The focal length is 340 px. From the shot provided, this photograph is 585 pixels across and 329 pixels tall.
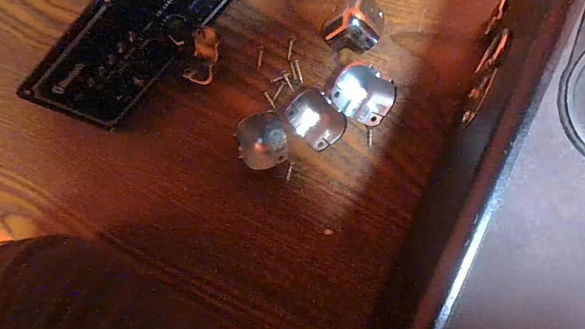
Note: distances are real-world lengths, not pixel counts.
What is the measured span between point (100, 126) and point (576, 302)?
0.875 feet

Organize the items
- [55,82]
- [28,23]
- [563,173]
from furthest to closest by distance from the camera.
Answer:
[28,23]
[55,82]
[563,173]

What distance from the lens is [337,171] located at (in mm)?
218

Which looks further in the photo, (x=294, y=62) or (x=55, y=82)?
(x=294, y=62)

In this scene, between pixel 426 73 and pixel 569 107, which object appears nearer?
pixel 569 107

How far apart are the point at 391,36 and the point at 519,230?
0.143 meters

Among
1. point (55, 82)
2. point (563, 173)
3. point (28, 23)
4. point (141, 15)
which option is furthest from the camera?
point (28, 23)

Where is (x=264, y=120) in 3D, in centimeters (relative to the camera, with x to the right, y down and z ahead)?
(-1.8, -2.9, 22.2)

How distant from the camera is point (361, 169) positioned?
21.6cm

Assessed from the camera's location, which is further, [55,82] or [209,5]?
[209,5]

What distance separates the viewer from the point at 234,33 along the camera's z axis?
0.231 meters

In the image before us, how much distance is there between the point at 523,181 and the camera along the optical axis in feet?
0.385

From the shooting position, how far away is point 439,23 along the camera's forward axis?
0.209 m

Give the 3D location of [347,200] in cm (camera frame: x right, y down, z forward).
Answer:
(3.5, 2.3, 21.6)

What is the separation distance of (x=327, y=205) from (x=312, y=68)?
0.091 m

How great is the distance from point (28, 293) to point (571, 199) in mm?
257

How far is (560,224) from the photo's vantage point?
0.115m

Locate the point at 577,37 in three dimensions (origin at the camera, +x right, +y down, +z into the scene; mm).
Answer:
(97, -43, 115)

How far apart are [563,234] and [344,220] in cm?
11.7

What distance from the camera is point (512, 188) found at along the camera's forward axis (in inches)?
4.64

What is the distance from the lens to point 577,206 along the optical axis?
0.114 meters

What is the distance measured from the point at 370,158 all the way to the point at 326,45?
0.261 feet

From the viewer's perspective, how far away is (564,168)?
115mm
